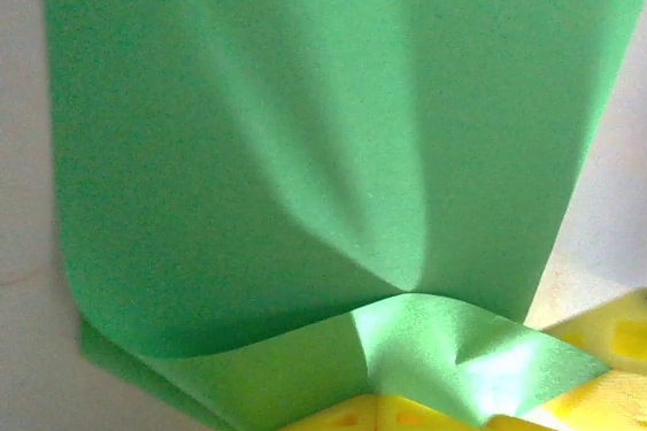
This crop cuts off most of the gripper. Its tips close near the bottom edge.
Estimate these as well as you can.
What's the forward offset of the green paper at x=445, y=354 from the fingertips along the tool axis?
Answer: 0.007 m.
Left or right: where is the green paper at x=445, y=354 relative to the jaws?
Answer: Right.
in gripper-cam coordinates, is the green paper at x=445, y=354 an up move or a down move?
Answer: Up.
